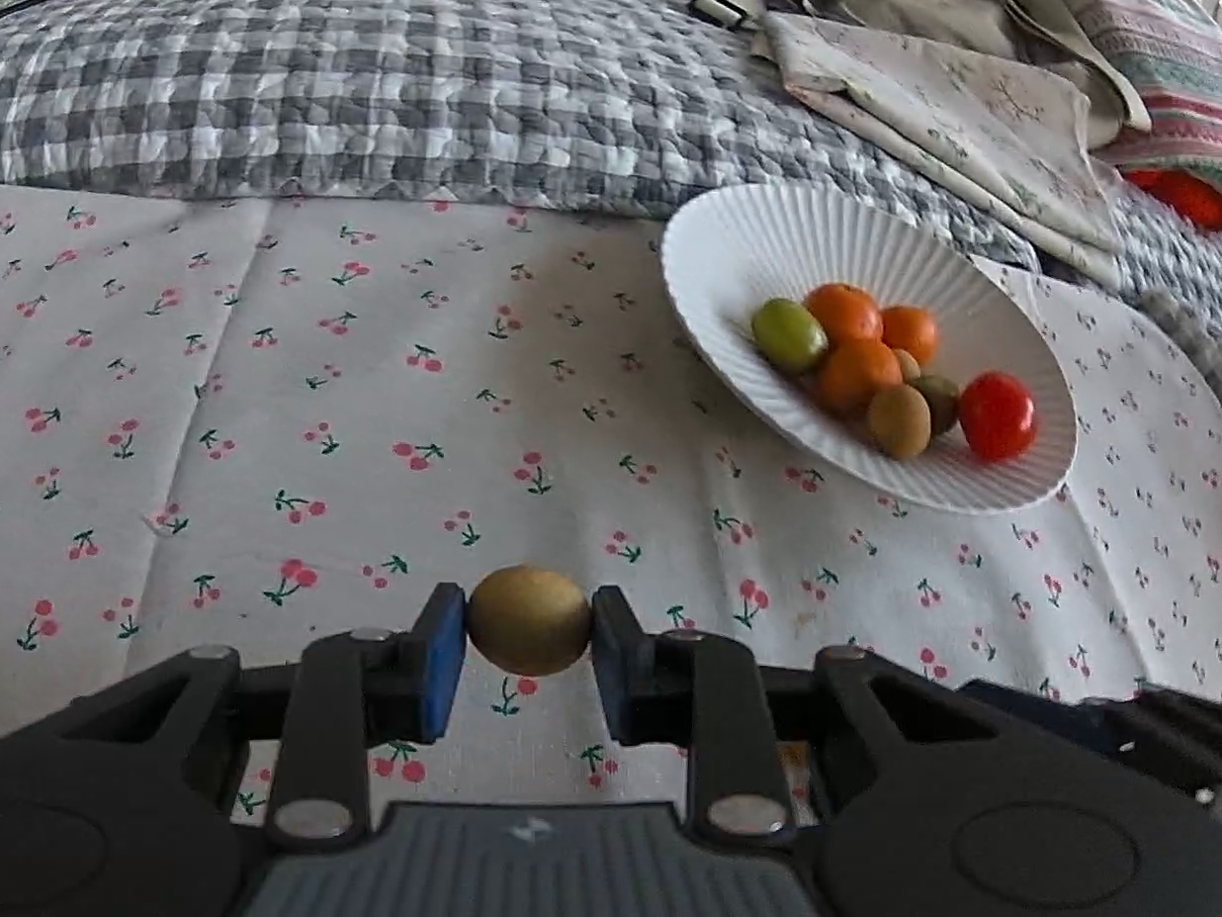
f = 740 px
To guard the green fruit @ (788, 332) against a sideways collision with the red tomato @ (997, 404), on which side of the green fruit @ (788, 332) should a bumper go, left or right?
right
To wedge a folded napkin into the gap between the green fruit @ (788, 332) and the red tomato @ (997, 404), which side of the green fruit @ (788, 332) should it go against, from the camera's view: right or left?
right
